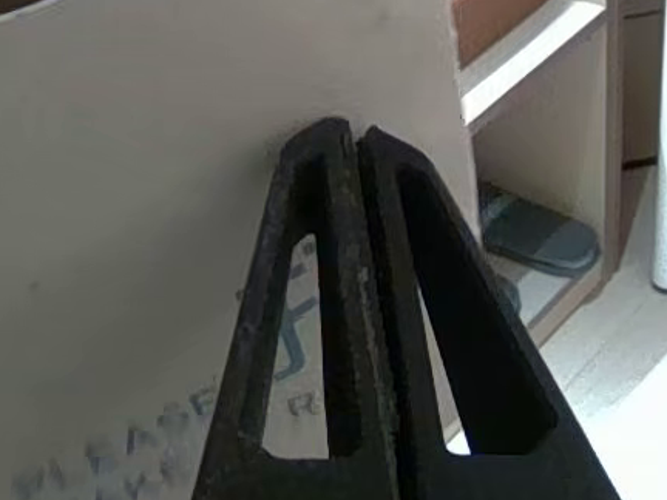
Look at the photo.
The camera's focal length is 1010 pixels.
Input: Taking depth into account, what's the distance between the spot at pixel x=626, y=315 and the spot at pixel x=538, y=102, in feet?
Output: 1.0 ft
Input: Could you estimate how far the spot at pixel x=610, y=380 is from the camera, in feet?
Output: 4.1 ft
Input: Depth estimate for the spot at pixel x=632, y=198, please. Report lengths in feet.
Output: 4.8 ft
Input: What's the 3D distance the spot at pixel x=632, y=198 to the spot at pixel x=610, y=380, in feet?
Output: 1.1 ft
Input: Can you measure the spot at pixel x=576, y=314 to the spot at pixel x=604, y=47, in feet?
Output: 1.2 ft
